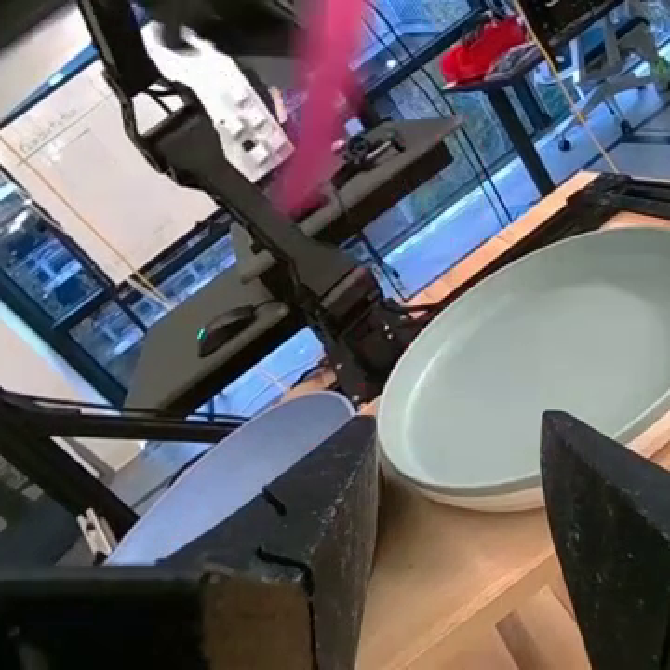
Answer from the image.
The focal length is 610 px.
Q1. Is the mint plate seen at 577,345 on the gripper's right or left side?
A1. Right.

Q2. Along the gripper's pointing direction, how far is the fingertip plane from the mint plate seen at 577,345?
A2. About 7.8 inches.

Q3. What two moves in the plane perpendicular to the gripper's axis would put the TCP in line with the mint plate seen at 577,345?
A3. 3.1 inches right / 2.4 inches down.

